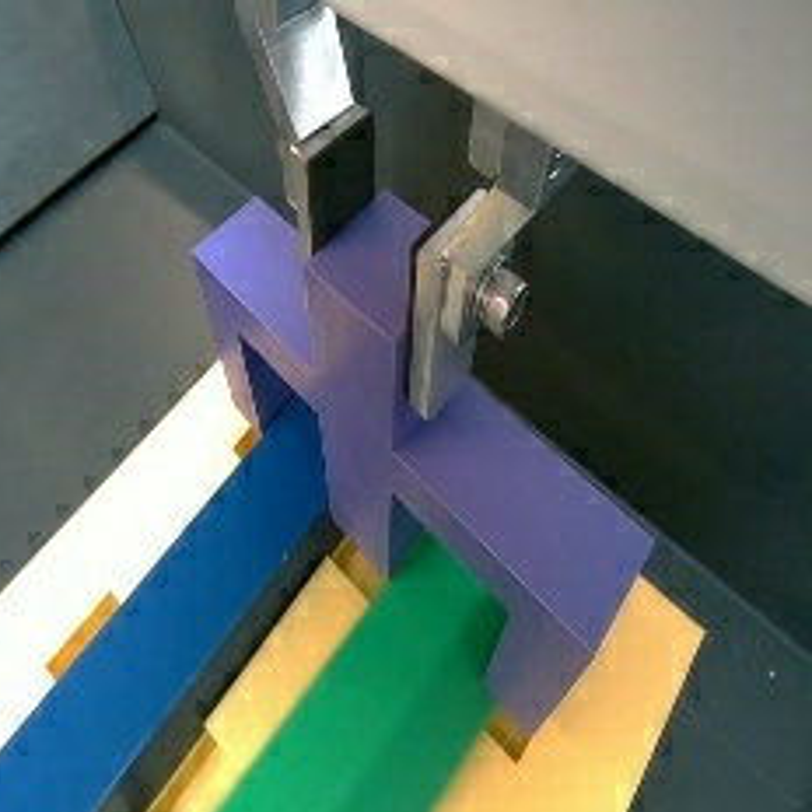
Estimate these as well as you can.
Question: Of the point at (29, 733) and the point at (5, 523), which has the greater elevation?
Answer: The point at (29, 733).

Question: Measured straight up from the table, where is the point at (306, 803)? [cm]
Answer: ~8.7 centimetres.

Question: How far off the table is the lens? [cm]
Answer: ~27.1 centimetres.

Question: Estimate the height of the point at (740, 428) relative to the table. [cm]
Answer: ~7.1 centimetres.

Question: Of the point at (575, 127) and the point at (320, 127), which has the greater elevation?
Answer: The point at (575, 127).

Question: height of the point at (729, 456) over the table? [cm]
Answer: ~5.7 centimetres.

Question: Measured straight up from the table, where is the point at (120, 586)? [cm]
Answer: ~5.4 centimetres.

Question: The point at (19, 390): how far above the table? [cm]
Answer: ~0.0 centimetres.

